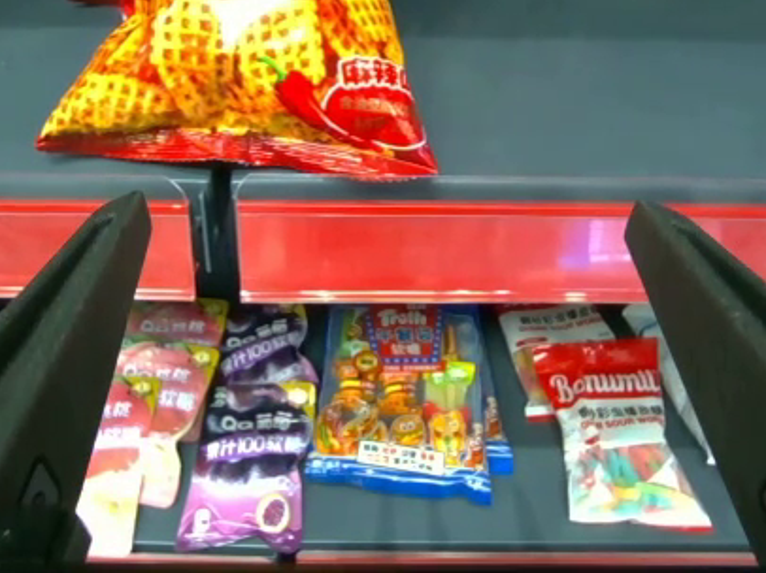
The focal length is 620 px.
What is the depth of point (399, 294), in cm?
23.6
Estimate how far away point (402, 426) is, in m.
0.598
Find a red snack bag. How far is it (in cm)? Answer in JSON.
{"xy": [600, 381], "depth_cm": 63.3}
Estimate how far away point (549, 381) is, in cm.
63.4
